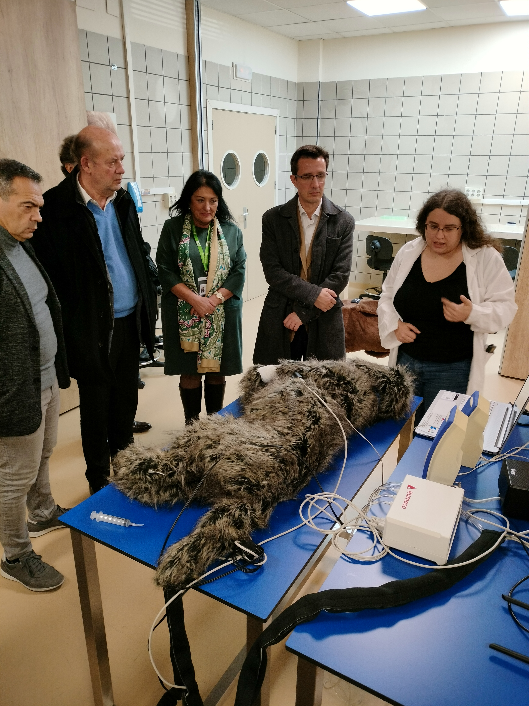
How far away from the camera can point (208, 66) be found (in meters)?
4.38

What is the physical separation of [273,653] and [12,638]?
2.95 ft

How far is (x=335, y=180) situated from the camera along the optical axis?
6211 mm

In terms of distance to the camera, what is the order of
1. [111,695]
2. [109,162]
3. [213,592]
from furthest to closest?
[109,162] → [111,695] → [213,592]

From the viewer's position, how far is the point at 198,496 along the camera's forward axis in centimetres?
128

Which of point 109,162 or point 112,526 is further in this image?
point 109,162

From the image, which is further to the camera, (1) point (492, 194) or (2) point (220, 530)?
(1) point (492, 194)

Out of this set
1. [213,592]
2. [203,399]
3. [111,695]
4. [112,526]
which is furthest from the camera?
[203,399]

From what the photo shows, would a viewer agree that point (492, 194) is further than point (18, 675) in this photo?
Yes

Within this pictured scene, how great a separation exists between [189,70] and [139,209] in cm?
147

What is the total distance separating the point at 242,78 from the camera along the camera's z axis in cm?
483

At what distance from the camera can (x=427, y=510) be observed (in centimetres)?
110

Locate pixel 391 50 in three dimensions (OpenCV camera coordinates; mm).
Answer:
(1429, -3395, 5430)

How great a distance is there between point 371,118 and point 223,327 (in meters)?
4.49

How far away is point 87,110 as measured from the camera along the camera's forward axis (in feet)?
10.7

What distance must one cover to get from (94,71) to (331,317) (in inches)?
98.2

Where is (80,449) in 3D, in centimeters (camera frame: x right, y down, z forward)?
(-105, 55, 278)

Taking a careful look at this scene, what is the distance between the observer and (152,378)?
12.3 ft

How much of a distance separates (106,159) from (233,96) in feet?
11.3

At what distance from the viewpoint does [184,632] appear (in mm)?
1061

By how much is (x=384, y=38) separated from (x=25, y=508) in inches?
231

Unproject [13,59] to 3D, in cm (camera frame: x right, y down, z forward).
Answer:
(-127, -149, 245)

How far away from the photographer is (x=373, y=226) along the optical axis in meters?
5.25
